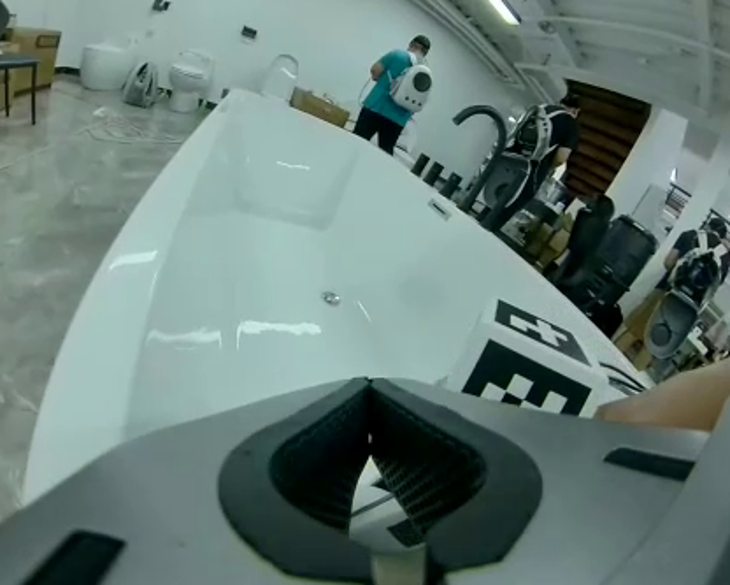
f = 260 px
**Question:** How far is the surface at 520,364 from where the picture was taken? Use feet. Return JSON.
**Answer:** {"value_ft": 0.3}

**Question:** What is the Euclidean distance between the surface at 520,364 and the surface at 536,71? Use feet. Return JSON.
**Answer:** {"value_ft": 16.1}

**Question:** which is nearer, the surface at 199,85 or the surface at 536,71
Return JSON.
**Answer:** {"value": "surface at 199,85"}

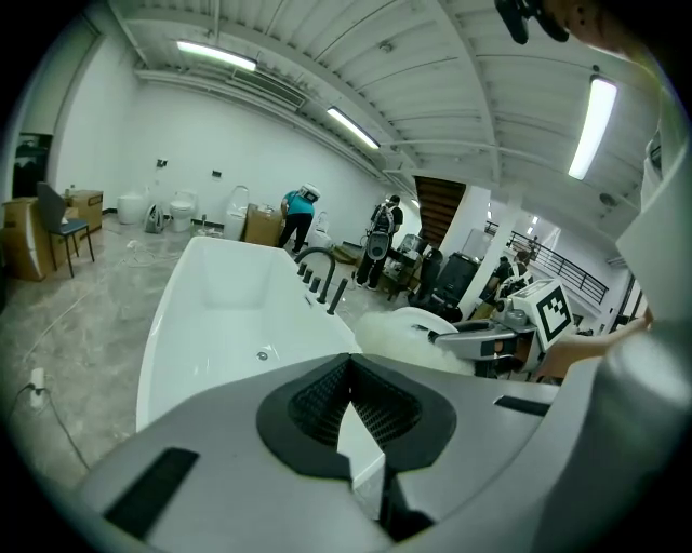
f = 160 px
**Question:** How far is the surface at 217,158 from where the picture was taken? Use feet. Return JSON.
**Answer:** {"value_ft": 7.0}

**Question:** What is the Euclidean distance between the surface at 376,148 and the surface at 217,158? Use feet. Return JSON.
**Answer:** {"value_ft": 9.7}

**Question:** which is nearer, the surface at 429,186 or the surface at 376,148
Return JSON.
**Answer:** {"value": "surface at 376,148"}

